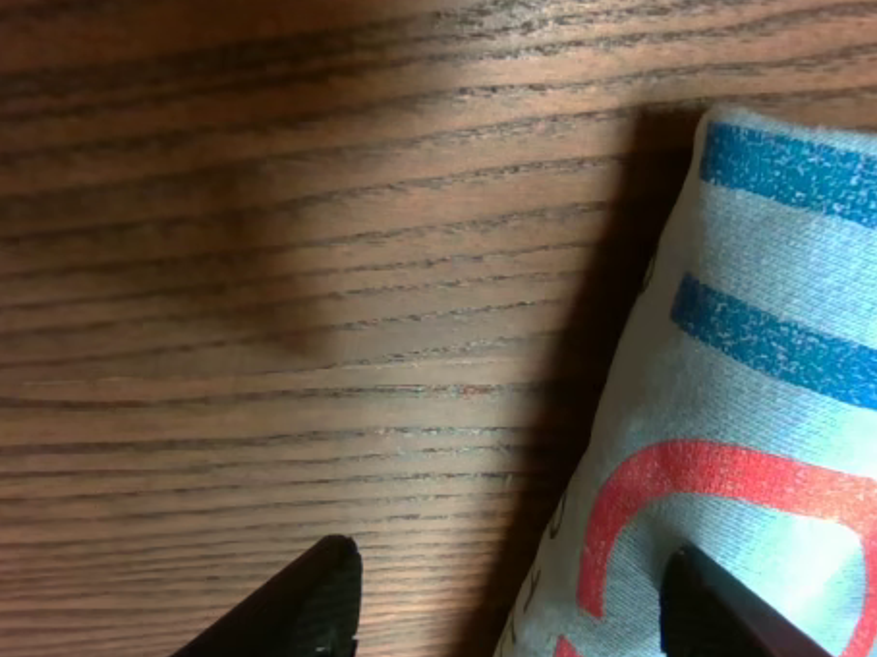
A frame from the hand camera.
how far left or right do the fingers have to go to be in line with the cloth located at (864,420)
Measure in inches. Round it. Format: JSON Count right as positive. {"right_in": 2}
